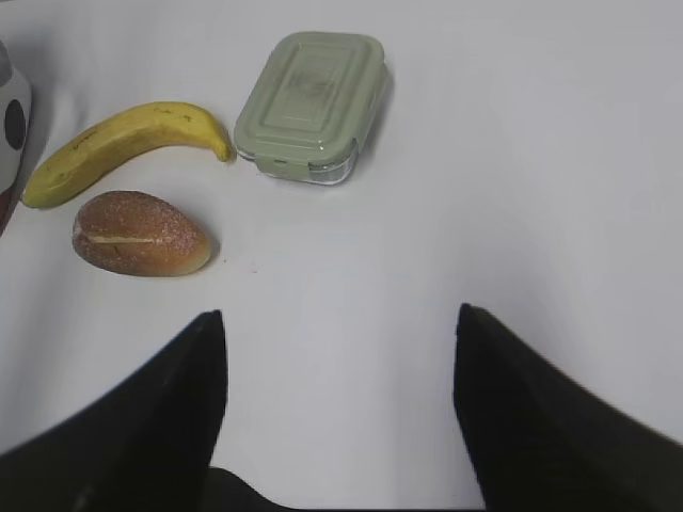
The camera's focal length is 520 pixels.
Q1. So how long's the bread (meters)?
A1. 0.104 meters

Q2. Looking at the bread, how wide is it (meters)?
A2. 0.060 meters

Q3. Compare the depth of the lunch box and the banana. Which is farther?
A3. The banana

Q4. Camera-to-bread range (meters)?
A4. 0.381 meters

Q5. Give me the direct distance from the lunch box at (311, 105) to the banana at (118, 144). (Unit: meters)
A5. 0.189 meters

